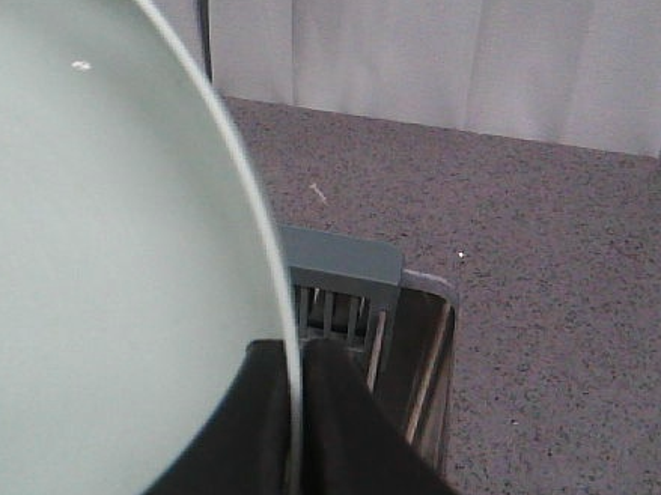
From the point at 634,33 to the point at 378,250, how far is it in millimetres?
243

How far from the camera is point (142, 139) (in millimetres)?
138

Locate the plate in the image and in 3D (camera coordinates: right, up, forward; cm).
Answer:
(14, 294), at (-6.4, -0.9, 15.0)

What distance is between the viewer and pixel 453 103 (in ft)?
1.969

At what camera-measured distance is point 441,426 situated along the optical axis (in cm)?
40.2

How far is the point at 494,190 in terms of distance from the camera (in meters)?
0.555

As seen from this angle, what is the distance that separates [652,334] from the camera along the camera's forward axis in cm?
45.6

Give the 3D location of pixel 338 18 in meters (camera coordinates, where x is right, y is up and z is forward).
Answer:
(0.006, 0.181, 0.578)

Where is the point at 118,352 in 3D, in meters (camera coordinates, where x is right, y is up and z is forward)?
(-0.041, -0.021, 0.145)

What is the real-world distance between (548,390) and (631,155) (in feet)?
0.843

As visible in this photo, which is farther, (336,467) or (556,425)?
(556,425)

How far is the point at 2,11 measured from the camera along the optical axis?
0.141m

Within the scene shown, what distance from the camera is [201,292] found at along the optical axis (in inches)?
5.44

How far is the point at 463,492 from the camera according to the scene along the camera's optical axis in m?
0.373

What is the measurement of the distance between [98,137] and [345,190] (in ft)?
1.347

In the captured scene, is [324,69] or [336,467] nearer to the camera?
[336,467]

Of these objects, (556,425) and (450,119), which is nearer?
(556,425)

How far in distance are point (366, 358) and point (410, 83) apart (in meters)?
0.236
